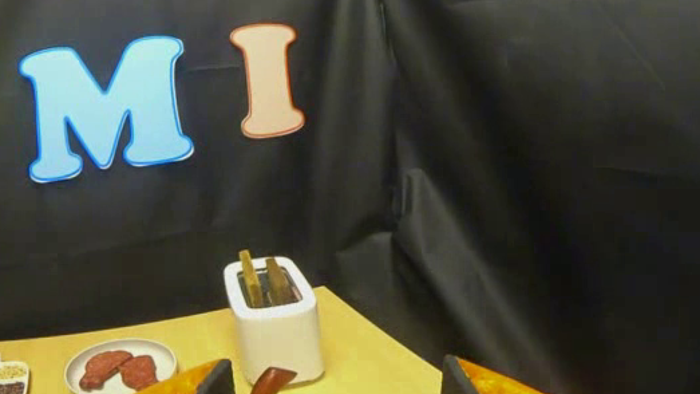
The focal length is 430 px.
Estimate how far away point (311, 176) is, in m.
1.065
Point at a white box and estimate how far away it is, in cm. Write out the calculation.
Position in the image: (279, 330)
Edge pixels: (237, 328), (318, 314)
Apparent size = sqrt((318 - 237)^2 + (328 - 314)^2) = 82 px
Physical size ≈ 11.0 cm
Depth = focal length * physical size / apparent size = 430 * 11.0 / 82 = 57.7 cm
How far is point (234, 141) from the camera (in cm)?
93.5
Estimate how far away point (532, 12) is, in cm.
73.1
